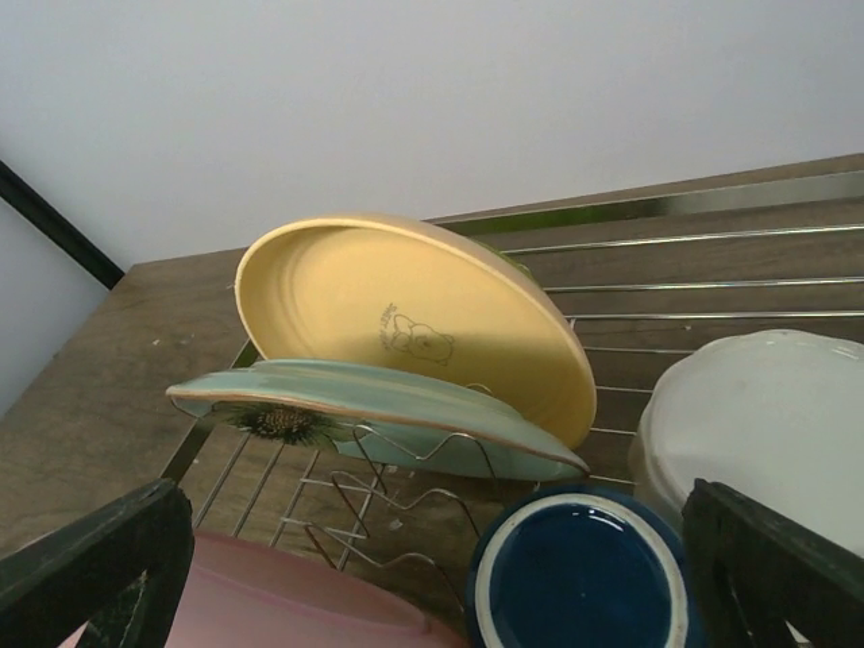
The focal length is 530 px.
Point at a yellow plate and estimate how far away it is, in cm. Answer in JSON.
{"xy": [367, 289], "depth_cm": 28.0}
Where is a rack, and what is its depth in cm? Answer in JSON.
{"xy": [658, 276], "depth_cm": 39.8}
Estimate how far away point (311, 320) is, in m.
0.31
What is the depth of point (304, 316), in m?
0.31
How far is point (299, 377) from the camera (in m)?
0.19
